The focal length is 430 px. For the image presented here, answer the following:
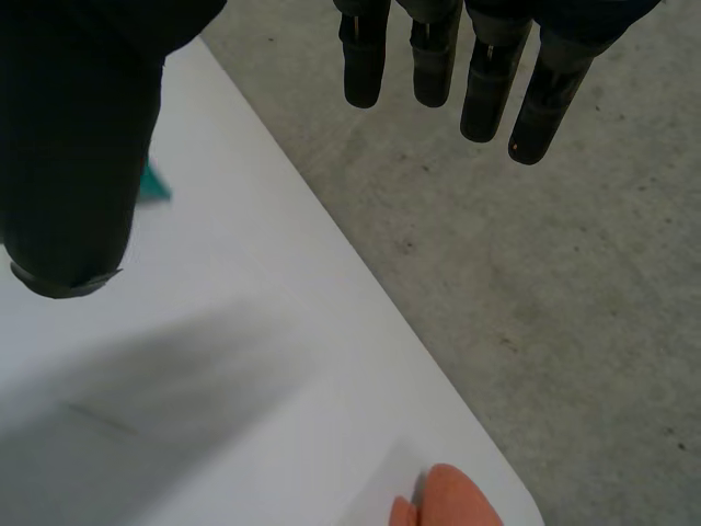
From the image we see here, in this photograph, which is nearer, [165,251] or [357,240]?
[165,251]

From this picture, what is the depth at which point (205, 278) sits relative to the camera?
0.364 metres

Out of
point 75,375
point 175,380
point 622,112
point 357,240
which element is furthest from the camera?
point 357,240

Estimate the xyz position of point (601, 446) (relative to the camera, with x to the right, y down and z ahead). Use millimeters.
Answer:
(358, 263, 600)

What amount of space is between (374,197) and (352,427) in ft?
1.289

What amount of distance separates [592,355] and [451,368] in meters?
0.196

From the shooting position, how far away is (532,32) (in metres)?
0.584

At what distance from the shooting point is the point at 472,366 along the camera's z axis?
0.658m

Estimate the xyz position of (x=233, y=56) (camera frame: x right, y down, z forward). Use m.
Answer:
(-0.201, -0.362, 0.765)

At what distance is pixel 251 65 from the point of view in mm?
754

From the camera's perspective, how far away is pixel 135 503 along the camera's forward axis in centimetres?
21.6

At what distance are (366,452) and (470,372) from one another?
323 millimetres

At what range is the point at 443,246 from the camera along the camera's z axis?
0.658 metres

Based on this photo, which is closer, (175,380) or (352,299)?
(175,380)

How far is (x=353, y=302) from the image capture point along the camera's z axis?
0.568 metres

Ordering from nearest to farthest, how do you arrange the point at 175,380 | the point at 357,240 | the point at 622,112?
the point at 175,380 → the point at 622,112 → the point at 357,240

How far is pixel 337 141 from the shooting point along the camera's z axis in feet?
2.317

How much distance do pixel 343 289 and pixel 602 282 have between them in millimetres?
351

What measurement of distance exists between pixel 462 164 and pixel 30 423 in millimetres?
581

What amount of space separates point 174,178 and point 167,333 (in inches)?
7.28

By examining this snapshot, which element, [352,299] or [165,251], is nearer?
[165,251]

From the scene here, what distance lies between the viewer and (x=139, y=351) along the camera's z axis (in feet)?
0.894

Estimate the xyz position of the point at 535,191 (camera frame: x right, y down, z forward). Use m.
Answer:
(0.263, -0.095, 0.602)
